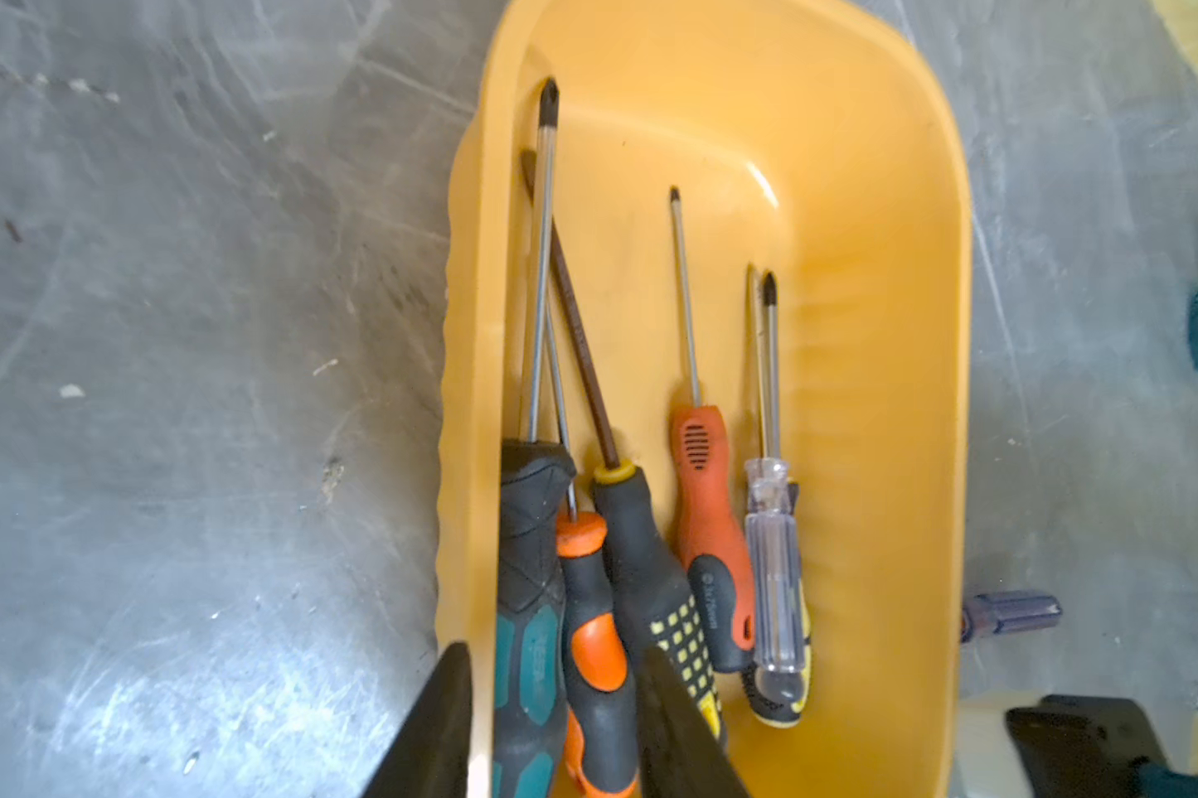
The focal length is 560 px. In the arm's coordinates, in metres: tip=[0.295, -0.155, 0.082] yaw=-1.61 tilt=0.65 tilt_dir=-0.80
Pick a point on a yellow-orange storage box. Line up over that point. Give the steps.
Yellow-orange storage box: at (952, 310)
Where the gripper would land: (423, 540)
Offset right in the image: about 0.160 m
Offset up in the image: about 0.064 m
Image right, in the arm's axes = (cos(yaw), sin(yaw)) = (cos(-1.61), sin(-1.61)) = (-0.039, -0.999)
Image up, in the arm's axes = (-sin(yaw), cos(yaw)) = (0.999, -0.039)
Move = offset right * image right + offset up * image up = 0.160 * (-0.039, -0.999) + 0.064 * (0.999, -0.039) = (0.058, -0.162) m
Target = tip + move = (0.295, -0.155) + (0.058, -0.162) = (0.353, -0.317) m
Distance to move = sqrt(0.058^2 + (-0.162)^2) = 0.172 m
Lined up already (within 0.02 m)? 0.172 >= 0.02, so no
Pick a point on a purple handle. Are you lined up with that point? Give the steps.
Purple handle: at (1014, 611)
Where the gripper would land: (423, 540)
Offset right in the image: about 0.305 m
Offset up in the image: about -0.075 m
Image right, in the arm's axes = (cos(yaw), sin(yaw)) = (cos(-1.61), sin(-1.61)) = (-0.039, -0.999)
Image up, in the arm's axes = (-sin(yaw), cos(yaw)) = (0.999, -0.039)
Move = offset right * image right + offset up * image up = 0.305 * (-0.039, -0.999) + (-0.075) * (0.999, -0.039) = (-0.087, -0.302) m
Target = tip + move = (0.295, -0.155) + (-0.087, -0.302) = (0.208, -0.457) m
Distance to move = sqrt((-0.087)^2 + (-0.302)^2) = 0.314 m
Lined up (within 0.02 m)? 0.314 >= 0.02, so no
